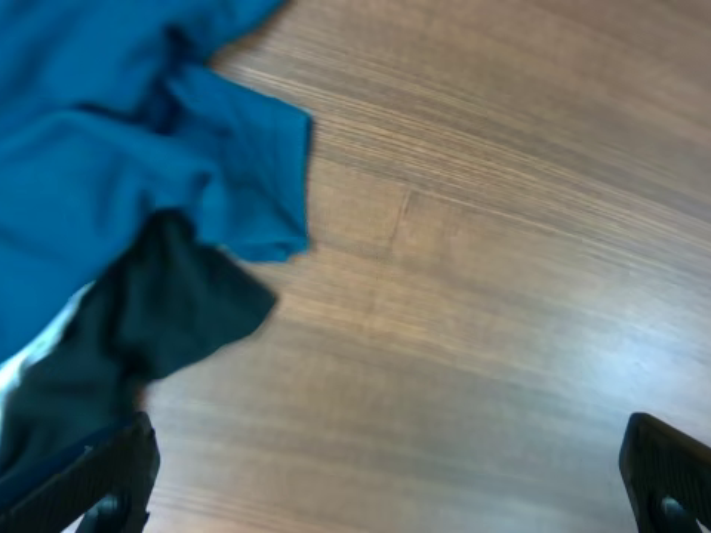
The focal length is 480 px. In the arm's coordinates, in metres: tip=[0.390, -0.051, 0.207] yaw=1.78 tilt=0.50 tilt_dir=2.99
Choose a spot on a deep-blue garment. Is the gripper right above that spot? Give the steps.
Deep-blue garment: at (85, 128)
Going straight down, the gripper lands at: (329, 322)
Error right in the picture ≈ -0.128 m
Error up in the picture ≈ 0.105 m
Picture right, in the arm's axes = (cos(yaw), sin(yaw)) = (cos(1.78), sin(1.78)) = (-0.208, 0.978)
Picture up, in the arm's axes = (-sin(yaw), cos(yaw)) = (-0.978, -0.208)
Move = error right · picture right + error up · picture up = -0.128 · (-0.208, 0.978) + 0.105 · (-0.978, -0.208) = (-0.076, -0.147) m
New position = tip + move = (0.390, -0.051) + (-0.076, -0.147) = (0.314, -0.198) m
Distance to move = √((-0.076)² + (-0.147)²) = 0.165 m
Lined up (within 0.02 m)? 0.165 ≥ 0.02, so no
